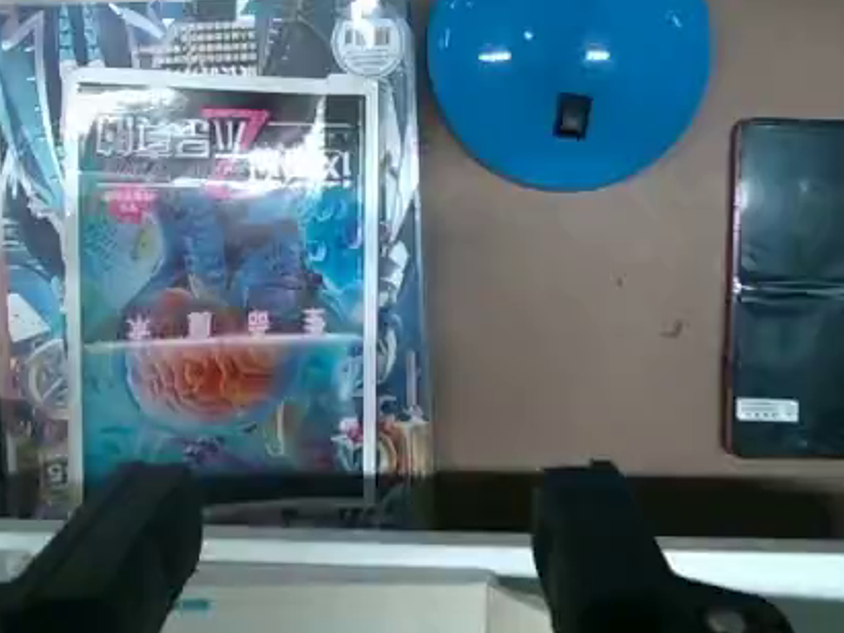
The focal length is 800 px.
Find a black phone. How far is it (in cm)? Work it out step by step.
Location: (803, 325)
Endpoints: (797, 455), (810, 120)
Apparent span = sqrt((810 - 797)**2 + (455 - 120)**2) = 335 px
True span ~ 16.6 cm
Depth = focal length * true span / apparent span = 800 * 16.6 / 335 = 39.6 cm
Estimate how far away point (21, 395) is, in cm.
39.4
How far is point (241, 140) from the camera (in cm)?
37.2
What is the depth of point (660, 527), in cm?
40.1
